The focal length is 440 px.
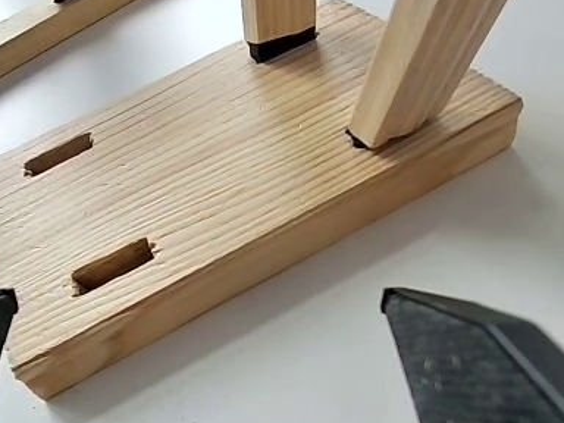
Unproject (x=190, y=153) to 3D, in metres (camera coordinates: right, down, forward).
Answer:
(-0.043, -0.027, 0.211)

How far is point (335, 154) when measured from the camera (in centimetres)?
19.8

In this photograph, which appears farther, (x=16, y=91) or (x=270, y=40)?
(x=16, y=91)

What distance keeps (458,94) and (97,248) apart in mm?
168

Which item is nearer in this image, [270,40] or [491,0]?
[491,0]

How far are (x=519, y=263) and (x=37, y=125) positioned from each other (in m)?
0.280

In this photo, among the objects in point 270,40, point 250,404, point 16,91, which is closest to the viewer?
point 250,404

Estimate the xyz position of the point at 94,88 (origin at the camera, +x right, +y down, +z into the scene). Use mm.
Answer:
(-127, -83, 302)

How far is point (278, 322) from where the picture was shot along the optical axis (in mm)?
176

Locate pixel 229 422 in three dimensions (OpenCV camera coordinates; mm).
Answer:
(-18, 75, 150)

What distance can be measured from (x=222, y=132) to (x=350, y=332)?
0.362 ft

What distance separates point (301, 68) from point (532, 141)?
0.111m

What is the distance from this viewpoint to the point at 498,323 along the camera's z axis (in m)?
0.070

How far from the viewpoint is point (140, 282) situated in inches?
6.52

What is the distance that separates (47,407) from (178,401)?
0.181 feet

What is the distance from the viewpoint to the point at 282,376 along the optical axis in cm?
16.0

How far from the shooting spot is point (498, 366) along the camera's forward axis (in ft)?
0.214

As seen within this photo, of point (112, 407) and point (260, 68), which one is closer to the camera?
point (112, 407)

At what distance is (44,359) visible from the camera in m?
0.150

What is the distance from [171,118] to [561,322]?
187 millimetres

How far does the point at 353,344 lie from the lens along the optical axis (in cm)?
16.6

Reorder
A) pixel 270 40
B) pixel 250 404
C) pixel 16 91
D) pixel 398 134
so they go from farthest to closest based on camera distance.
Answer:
pixel 16 91 > pixel 270 40 > pixel 398 134 > pixel 250 404

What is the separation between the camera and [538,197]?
0.203 m
